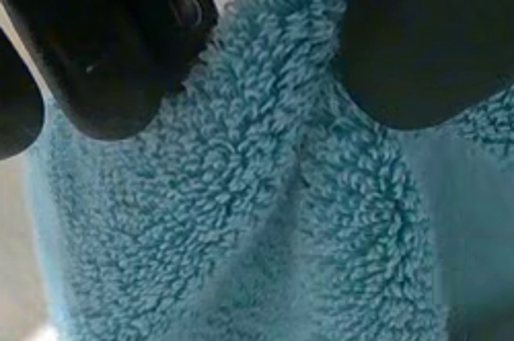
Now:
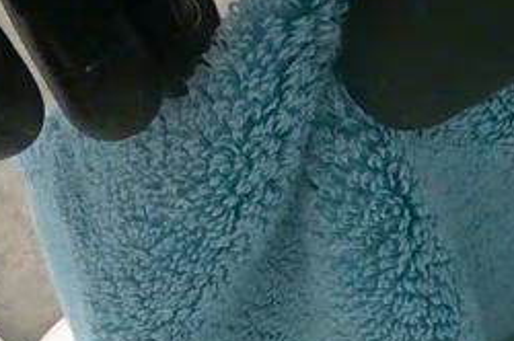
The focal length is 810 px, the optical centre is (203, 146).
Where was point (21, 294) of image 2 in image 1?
out of view
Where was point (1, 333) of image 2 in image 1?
out of view
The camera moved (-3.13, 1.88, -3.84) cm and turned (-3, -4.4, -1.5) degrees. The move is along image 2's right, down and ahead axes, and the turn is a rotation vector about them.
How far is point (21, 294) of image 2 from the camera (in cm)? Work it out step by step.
Same point in image 1: out of view, so can't triangulate
Estimated depth ≈ 71.9 cm
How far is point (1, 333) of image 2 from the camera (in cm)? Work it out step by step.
Same point in image 1: out of view, so can't triangulate
Estimated depth ≈ 71.8 cm
